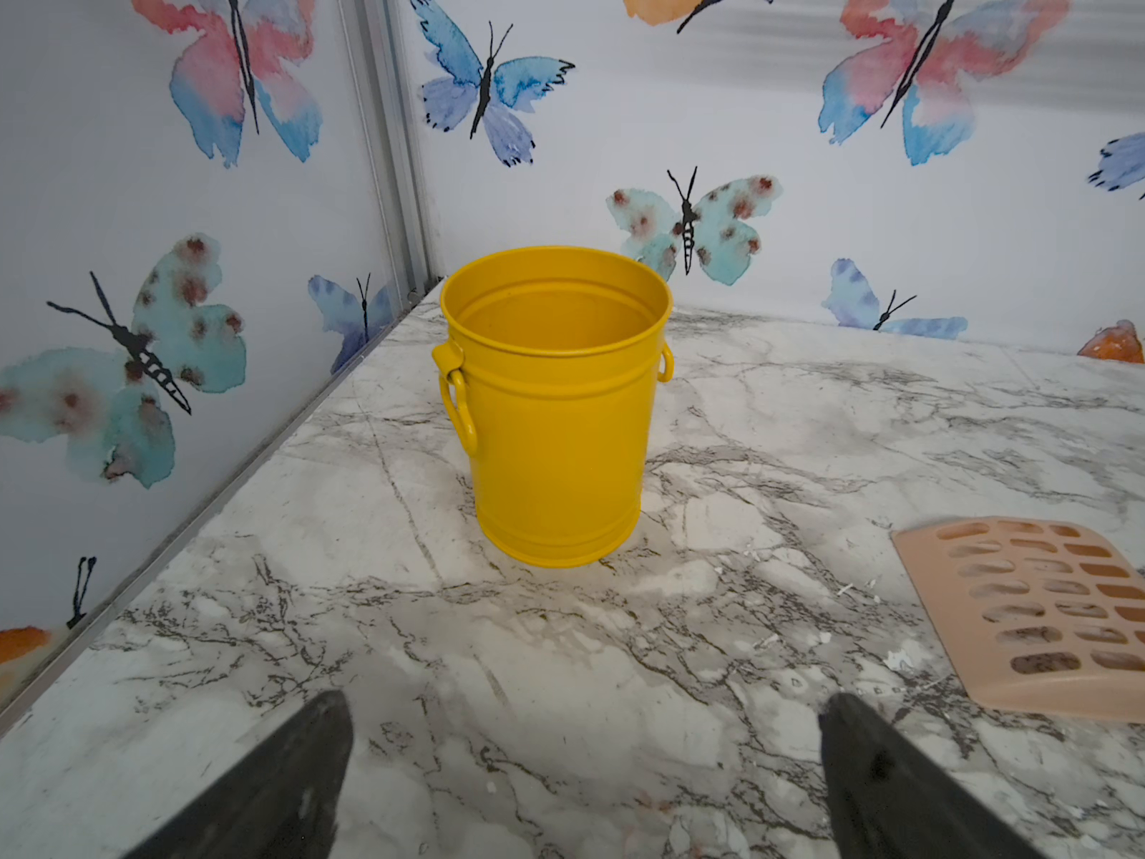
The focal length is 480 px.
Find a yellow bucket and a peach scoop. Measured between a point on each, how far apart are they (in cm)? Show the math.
Yellow bucket: at (554, 405), depth ≈ 18.2 cm
Peach scoop: at (1055, 618), depth ≈ 20.0 cm
Difference in the image plane ≈ 22.3 cm
Depth difference = 20.0 - 18.2 = 1.8 cm
Straight-line distance = √(difference in the image plane² + depth difference²) = √(22.3² + 1.8²) = 22.4 cm
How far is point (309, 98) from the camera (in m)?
0.368
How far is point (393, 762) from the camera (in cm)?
17.6
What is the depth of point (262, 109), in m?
0.332
